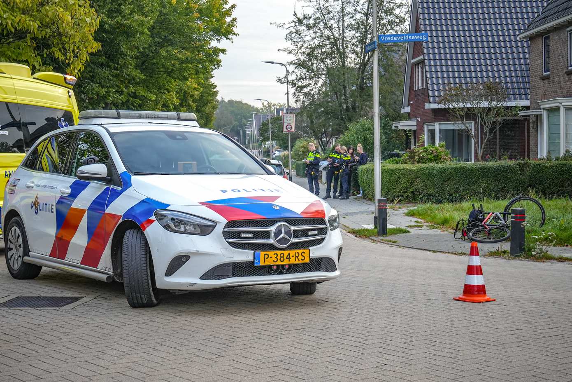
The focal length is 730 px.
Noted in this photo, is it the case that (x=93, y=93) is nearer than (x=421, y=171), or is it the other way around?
(x=421, y=171)

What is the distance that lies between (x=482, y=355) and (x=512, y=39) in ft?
95.8

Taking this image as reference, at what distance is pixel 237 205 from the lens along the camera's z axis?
6.49 meters

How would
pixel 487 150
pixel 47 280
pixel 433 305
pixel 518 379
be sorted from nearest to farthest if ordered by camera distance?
1. pixel 518 379
2. pixel 433 305
3. pixel 47 280
4. pixel 487 150

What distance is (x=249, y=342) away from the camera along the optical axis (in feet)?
18.6

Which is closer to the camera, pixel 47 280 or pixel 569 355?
pixel 569 355

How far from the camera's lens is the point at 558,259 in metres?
11.8

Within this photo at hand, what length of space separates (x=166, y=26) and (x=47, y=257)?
25.3 metres

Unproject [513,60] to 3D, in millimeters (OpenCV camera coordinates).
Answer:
(9788, -5616, 31531)

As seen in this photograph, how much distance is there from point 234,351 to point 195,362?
14.6 inches

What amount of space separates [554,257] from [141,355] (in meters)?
8.49

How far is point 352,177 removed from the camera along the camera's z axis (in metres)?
26.2

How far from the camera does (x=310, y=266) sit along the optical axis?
6840 millimetres

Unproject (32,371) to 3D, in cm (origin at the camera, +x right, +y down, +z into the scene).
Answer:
(-170, 121, 490)

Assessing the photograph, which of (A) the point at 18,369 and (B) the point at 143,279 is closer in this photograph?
(A) the point at 18,369

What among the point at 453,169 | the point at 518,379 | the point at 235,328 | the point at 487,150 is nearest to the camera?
the point at 518,379

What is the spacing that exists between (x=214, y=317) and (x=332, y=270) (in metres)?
1.24

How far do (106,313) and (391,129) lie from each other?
3738 centimetres

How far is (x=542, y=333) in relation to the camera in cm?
605

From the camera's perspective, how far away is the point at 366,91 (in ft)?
164

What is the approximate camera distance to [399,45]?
5050 cm

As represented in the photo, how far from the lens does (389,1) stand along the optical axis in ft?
160

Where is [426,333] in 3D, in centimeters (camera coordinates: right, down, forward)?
(115, 117, 602)
